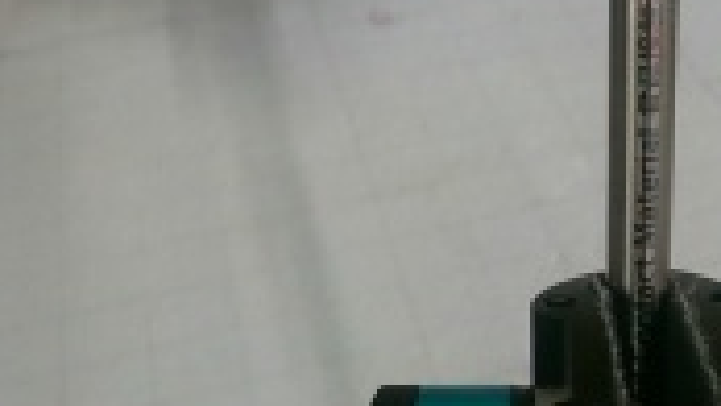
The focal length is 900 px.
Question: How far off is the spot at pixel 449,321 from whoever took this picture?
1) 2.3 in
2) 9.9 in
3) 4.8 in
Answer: 2

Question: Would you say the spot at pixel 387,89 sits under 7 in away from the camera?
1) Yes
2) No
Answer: 2

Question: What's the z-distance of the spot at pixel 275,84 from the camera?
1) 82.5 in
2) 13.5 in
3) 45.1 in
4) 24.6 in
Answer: 2

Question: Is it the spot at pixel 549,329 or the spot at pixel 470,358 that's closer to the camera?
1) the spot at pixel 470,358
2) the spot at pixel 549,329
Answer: 2

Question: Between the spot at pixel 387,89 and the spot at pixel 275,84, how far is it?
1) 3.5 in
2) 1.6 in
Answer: 2

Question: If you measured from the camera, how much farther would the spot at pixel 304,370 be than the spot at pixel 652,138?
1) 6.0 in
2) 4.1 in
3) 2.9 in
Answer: 1

